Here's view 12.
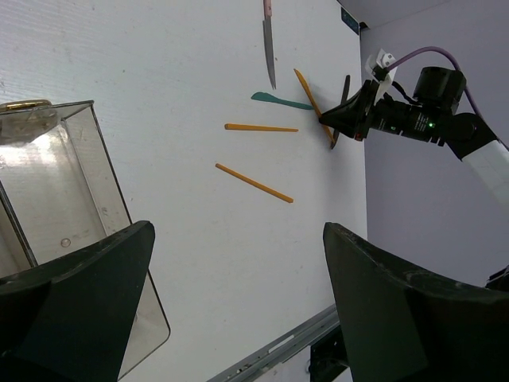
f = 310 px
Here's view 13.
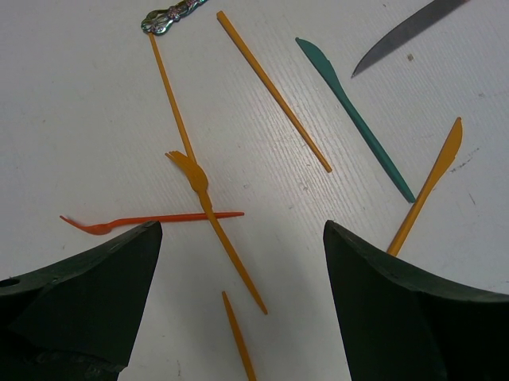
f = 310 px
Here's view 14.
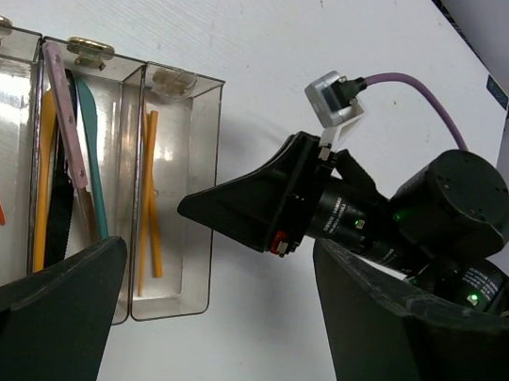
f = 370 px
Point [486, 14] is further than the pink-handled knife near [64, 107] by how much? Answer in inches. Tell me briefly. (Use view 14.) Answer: About 17.6 inches further away.
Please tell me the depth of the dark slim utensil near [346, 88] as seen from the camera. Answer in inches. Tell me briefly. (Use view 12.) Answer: That's 29.5 inches.
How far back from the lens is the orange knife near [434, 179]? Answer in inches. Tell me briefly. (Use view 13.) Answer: I'd say 11.2 inches.
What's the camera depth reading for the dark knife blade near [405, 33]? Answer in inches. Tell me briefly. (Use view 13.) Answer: Roughly 11.4 inches.
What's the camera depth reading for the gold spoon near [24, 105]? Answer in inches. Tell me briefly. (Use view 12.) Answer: Somewhere near 8.6 inches.
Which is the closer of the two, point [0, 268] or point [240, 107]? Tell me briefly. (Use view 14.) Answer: Point [0, 268] sits closer.
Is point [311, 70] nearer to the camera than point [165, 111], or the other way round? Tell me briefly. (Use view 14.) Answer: The nearer one is point [165, 111].
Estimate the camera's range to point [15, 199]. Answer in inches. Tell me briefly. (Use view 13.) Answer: It's 12.5 inches away.
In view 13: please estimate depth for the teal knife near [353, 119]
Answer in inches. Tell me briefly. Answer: Roughly 11.5 inches.
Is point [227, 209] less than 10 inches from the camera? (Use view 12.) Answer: No.
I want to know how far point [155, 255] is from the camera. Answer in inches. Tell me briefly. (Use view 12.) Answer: I'd say 14.1 inches.
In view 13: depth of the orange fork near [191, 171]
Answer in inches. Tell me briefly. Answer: About 11.7 inches from the camera.
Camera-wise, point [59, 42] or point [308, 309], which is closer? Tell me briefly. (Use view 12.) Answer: Should be point [59, 42].
